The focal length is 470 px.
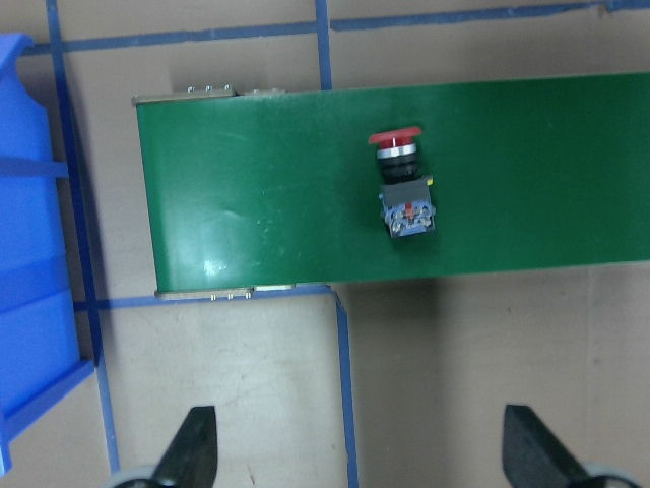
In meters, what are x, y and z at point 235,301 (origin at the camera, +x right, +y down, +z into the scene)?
(-0.089, 0.053, 0.453)

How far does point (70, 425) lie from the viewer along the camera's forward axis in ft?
1.543

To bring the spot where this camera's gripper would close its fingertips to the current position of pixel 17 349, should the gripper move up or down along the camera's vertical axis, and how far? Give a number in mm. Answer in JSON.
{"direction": "down", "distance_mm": 22}

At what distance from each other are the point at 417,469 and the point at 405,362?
11.4 centimetres

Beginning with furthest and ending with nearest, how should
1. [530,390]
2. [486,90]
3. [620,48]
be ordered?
[530,390] > [620,48] > [486,90]

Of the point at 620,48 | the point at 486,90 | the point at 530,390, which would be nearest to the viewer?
the point at 486,90

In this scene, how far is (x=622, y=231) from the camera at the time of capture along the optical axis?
1.228 ft

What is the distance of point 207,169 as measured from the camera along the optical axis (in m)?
0.369

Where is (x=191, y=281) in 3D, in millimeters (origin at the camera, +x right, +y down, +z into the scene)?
(-110, 28, 380)

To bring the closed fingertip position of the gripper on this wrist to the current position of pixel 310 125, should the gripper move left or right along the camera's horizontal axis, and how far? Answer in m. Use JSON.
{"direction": "left", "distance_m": 0.026}

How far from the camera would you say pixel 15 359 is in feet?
1.181

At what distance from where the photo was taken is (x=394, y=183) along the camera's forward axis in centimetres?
36.1

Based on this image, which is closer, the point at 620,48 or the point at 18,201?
the point at 18,201

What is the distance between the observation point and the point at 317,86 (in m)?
0.425

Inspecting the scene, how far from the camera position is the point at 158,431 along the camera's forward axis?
0.472 m

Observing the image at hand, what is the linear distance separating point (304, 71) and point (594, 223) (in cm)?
27.6

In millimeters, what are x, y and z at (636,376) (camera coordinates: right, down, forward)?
(304, 129, 462)

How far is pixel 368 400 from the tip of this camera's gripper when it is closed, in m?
0.322

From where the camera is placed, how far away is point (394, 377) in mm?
463

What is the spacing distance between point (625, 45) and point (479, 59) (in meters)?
0.130

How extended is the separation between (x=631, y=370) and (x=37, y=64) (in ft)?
2.067

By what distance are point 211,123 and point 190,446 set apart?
0.947 ft

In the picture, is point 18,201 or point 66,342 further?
point 66,342

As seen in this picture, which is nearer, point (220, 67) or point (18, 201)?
point (18, 201)

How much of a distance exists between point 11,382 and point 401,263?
312mm

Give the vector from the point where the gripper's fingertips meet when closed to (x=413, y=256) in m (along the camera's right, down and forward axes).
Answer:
(0.056, -0.049, 0.216)

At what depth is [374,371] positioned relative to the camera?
0.463 metres
